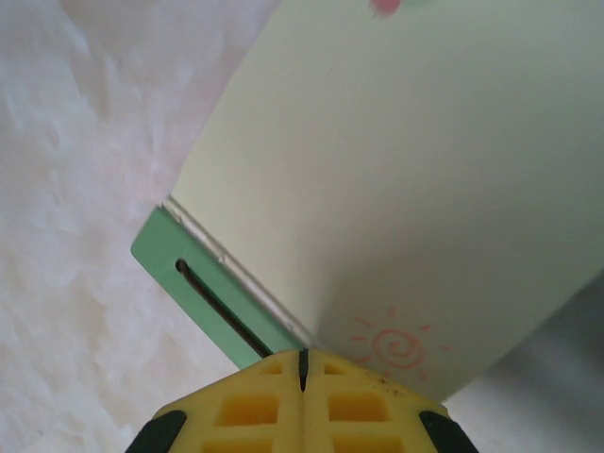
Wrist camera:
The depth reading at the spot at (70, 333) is 0.156 metres.
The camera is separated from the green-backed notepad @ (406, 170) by 0.086 metres.
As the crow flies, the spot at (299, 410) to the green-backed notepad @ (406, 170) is 0.056 metres.
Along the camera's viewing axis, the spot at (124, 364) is 0.147 metres out.
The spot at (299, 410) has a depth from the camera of 0.064 metres.
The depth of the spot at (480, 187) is 0.080 metres.
